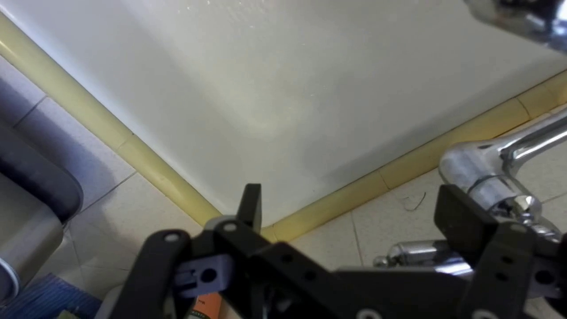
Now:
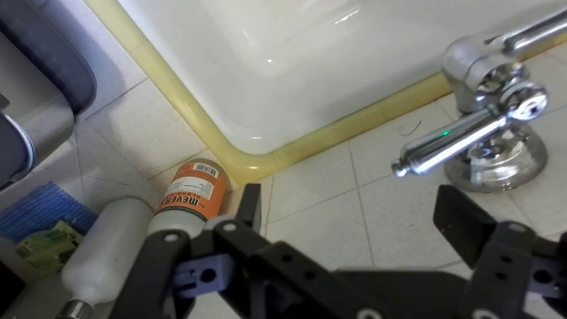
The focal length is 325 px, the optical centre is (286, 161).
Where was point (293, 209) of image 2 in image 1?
hidden
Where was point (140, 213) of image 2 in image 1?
hidden
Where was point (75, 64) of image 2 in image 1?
[58, 175]
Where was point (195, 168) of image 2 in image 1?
hidden
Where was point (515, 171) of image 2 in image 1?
hidden
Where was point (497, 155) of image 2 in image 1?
hidden
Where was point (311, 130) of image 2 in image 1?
[311, 200]
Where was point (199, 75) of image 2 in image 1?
[190, 157]
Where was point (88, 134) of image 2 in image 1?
[83, 227]
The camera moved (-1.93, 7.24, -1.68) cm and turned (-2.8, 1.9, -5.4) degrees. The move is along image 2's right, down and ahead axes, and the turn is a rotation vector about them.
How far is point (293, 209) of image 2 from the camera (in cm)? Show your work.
Same point in image 1: hidden, so can't triangulate
Depth by eye ≈ 35.7 cm
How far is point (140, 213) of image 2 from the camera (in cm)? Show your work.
Same point in image 1: hidden, so can't triangulate
Depth by eye ≈ 45.7 cm
